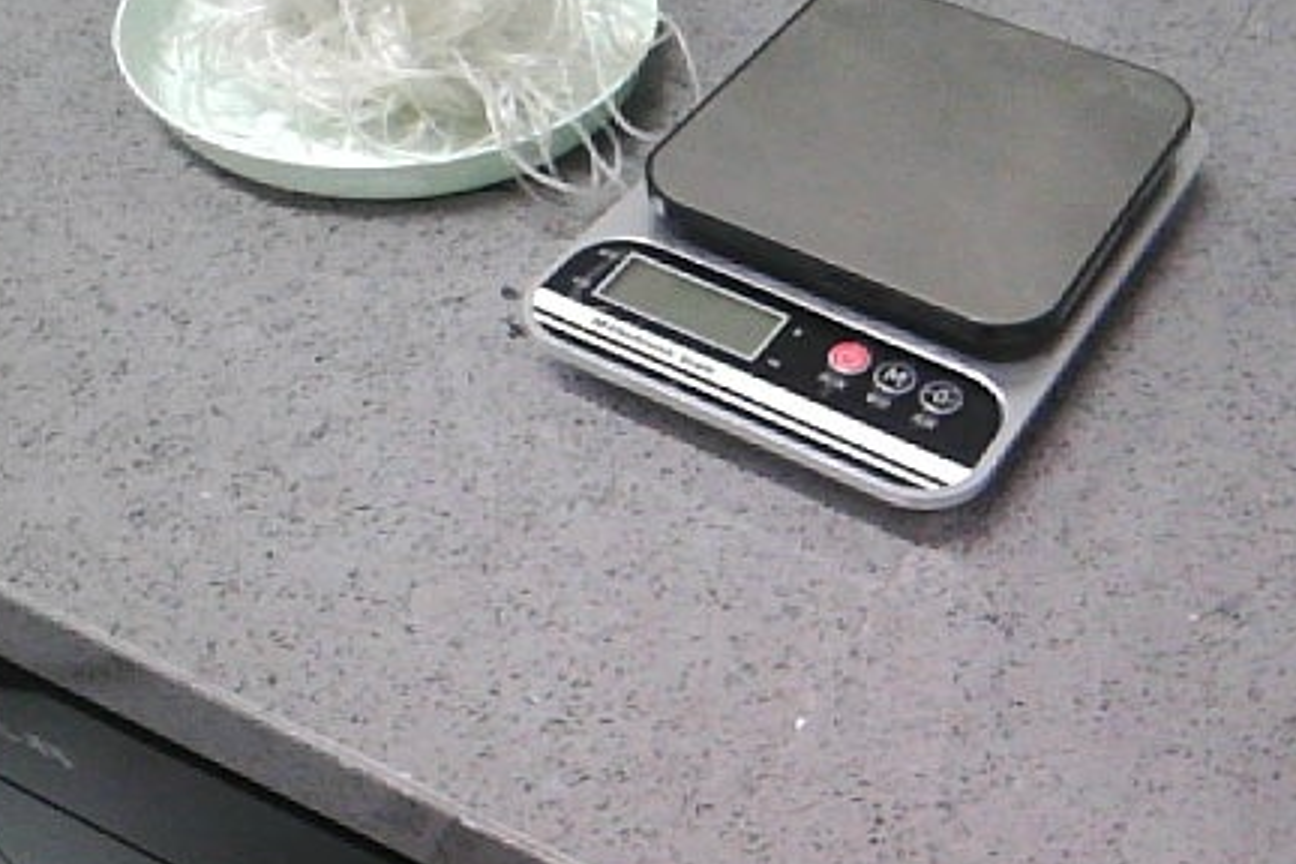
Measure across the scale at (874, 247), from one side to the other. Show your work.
Physical size ≈ 14.3 cm
Opposite edges: (699, 107), (1076, 358)
Size in the image = √((1076 - 699)² + (358 - 107)²) = 453 px
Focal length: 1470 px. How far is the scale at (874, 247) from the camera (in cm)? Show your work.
Distance from the camera = focal length × physical size / size in the image = 1470 × 14.3 / 453 = 46.4 cm
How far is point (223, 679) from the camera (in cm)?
36.7
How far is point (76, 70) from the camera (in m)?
0.520
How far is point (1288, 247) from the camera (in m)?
0.489
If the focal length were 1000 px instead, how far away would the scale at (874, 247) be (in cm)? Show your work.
Distance from the camera = focal length × physical size / size in the image = 1000 × 14.3 / 453 = 31.6 cm
